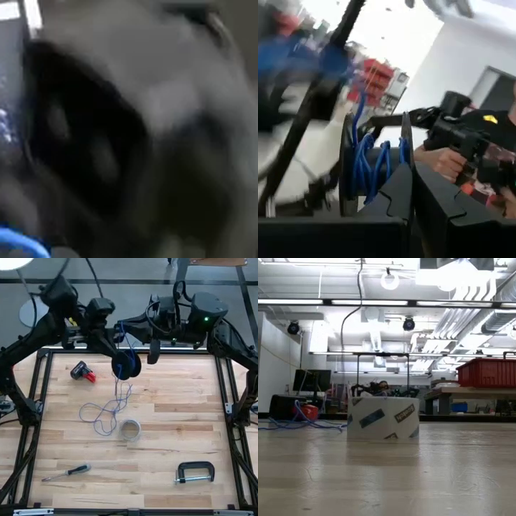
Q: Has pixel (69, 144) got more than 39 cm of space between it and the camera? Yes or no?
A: no
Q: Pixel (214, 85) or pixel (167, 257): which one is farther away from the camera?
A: pixel (167, 257)
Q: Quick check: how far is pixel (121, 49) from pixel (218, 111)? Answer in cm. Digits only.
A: 2.8
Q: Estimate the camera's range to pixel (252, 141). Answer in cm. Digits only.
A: 15.4
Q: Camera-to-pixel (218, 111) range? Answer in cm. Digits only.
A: 14.3
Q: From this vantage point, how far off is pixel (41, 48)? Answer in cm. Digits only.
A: 15.2
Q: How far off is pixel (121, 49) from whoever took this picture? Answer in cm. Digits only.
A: 14.8
